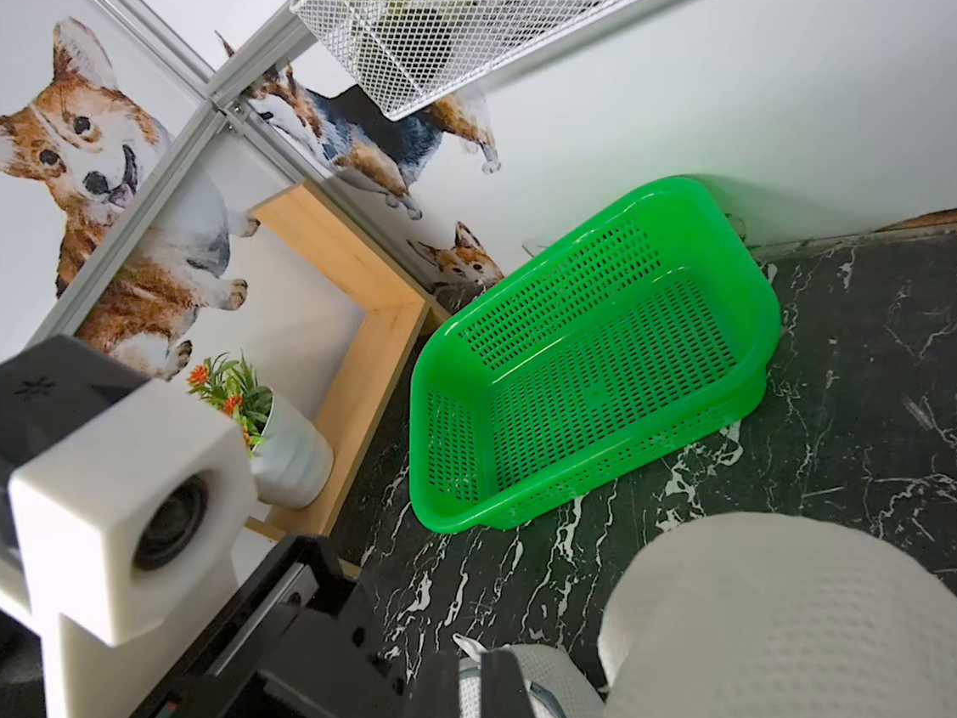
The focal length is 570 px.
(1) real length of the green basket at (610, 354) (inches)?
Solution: 15 inches
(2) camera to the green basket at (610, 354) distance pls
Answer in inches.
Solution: 25 inches
